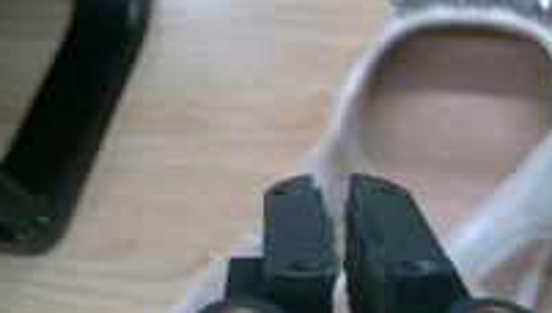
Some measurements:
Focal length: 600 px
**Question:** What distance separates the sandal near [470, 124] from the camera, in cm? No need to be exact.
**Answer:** 21

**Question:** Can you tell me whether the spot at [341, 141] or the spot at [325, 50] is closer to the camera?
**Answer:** spot at [341, 141]

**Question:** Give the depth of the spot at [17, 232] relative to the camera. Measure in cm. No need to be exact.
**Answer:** 24

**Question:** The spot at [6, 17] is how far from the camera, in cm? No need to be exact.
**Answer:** 34

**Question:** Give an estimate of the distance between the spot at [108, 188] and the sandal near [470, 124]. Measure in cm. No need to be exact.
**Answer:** 15

